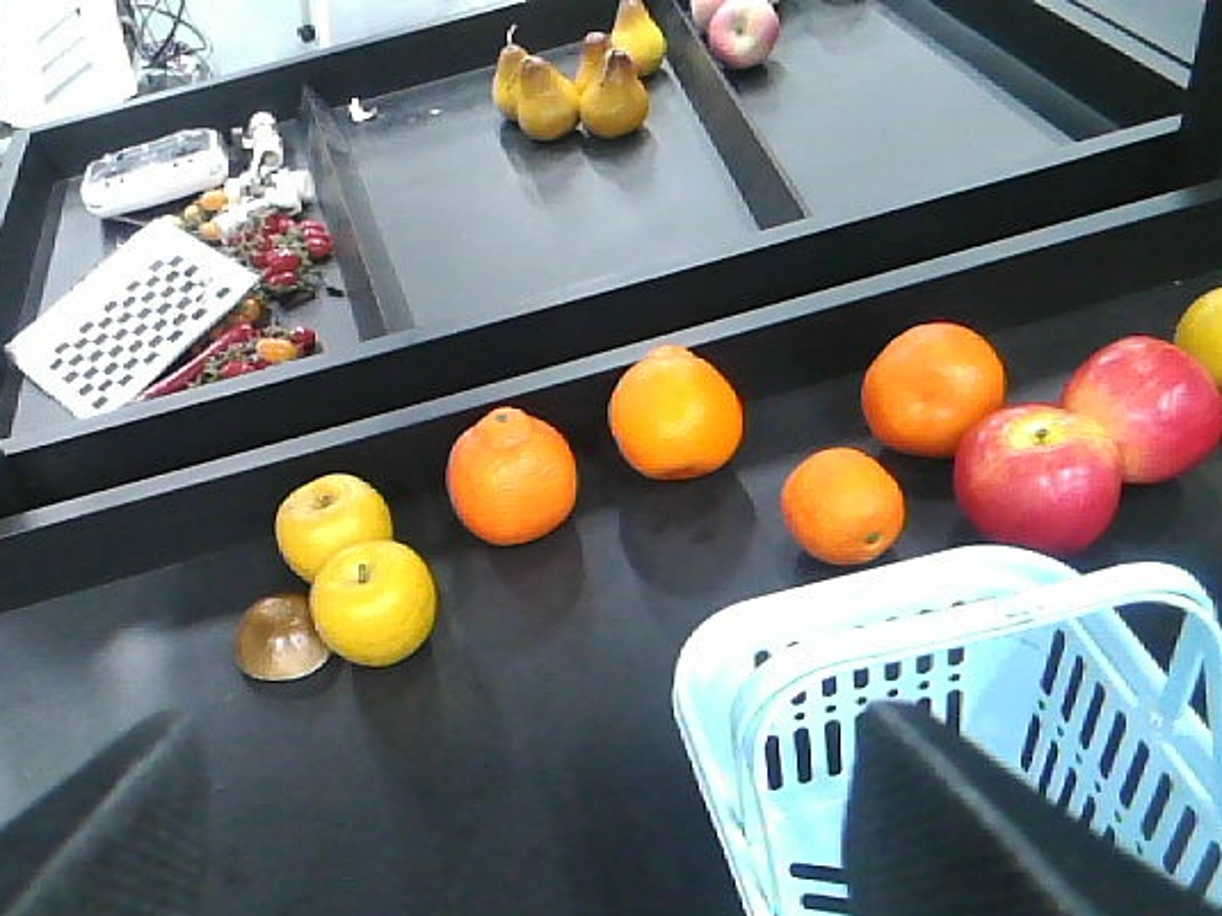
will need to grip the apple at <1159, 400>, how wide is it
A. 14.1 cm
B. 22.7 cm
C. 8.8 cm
C
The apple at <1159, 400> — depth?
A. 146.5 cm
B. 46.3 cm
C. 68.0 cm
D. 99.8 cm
C
